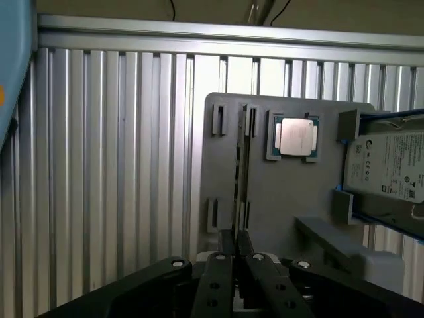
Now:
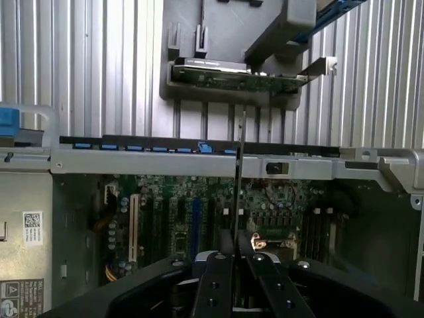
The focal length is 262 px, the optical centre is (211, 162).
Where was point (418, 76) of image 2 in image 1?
out of view
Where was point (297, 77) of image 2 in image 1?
hidden
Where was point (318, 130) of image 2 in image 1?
hidden
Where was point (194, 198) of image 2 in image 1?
out of view
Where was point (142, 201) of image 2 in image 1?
out of view
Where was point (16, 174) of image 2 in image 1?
out of view
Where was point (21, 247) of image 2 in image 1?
out of view
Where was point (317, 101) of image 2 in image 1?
hidden
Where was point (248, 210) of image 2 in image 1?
out of view
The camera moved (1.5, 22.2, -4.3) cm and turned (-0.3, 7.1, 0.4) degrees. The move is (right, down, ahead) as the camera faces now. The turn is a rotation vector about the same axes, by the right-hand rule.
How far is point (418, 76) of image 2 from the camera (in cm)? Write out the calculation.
In image 1: out of view, so can't triangulate
Depth by eye: about 43.4 cm
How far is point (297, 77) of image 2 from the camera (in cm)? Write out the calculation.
In image 1: hidden, so can't triangulate
Depth by eye: about 30.8 cm
